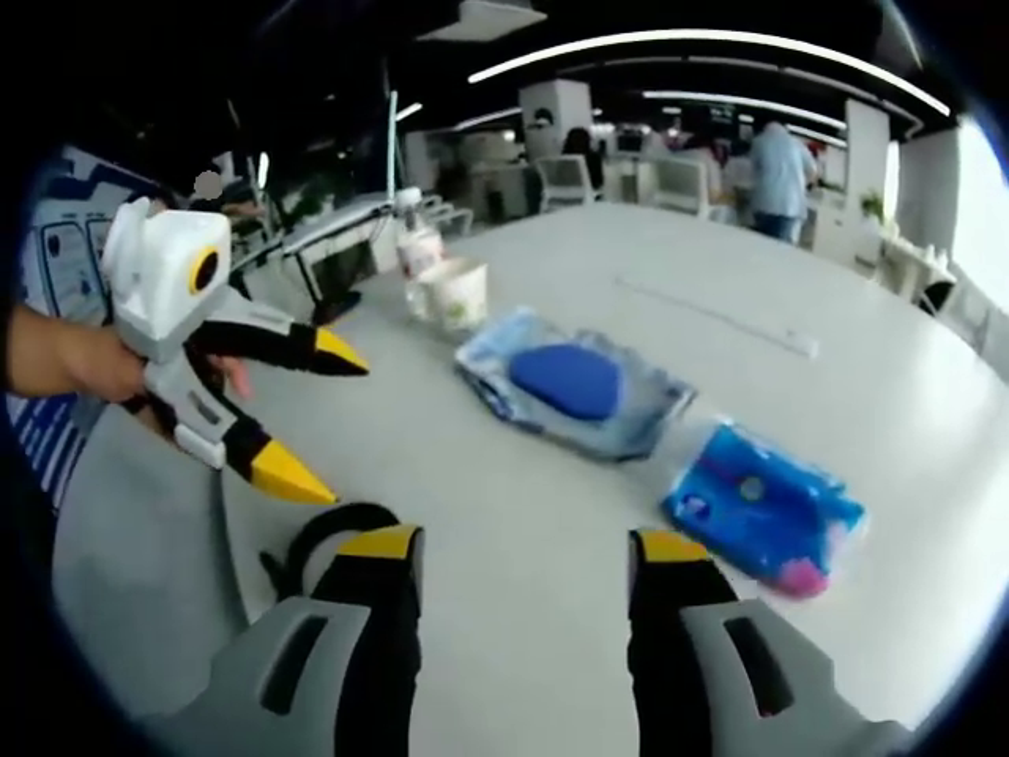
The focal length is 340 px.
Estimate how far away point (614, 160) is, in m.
2.932
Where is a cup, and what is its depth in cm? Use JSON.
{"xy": [453, 284], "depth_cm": 32.6}
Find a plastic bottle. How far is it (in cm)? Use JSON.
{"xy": [418, 245], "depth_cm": 36.0}
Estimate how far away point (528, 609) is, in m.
0.157
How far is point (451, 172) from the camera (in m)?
3.886
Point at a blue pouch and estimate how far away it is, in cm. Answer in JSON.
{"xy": [615, 417], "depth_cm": 25.3}
